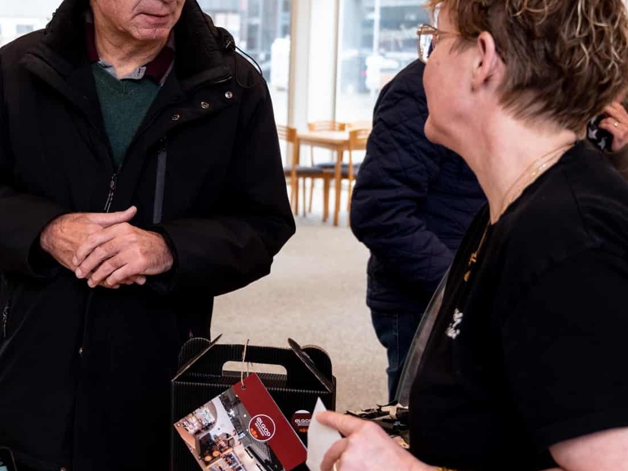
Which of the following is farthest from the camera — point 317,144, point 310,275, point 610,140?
point 317,144

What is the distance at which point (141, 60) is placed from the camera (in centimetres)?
203

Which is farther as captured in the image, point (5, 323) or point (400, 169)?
point (400, 169)

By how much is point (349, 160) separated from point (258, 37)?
11.5 feet

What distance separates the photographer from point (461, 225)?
2.58 metres

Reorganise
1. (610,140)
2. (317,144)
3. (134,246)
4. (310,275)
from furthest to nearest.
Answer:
(317,144), (310,275), (610,140), (134,246)

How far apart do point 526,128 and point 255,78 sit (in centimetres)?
103

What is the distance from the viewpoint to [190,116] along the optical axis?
192cm

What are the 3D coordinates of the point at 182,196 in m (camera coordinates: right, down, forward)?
(-0.25, -0.07, 1.98)

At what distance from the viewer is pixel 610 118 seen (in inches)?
91.4

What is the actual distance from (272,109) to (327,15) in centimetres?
1077

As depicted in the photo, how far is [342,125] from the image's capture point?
443 inches

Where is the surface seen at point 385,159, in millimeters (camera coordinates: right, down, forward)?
(169, -179, 2505)

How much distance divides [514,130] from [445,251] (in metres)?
1.43

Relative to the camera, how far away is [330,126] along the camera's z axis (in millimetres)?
11606

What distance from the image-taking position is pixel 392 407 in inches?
68.5

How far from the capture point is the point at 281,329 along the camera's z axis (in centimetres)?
614

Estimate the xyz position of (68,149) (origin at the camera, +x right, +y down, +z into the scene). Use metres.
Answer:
(-0.45, -0.16, 1.94)

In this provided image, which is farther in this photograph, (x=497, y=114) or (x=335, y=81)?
(x=335, y=81)

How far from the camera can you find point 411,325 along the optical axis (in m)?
2.67

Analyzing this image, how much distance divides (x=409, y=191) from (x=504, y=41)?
1442 millimetres

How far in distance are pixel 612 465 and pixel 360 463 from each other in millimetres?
267

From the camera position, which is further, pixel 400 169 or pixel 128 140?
pixel 400 169
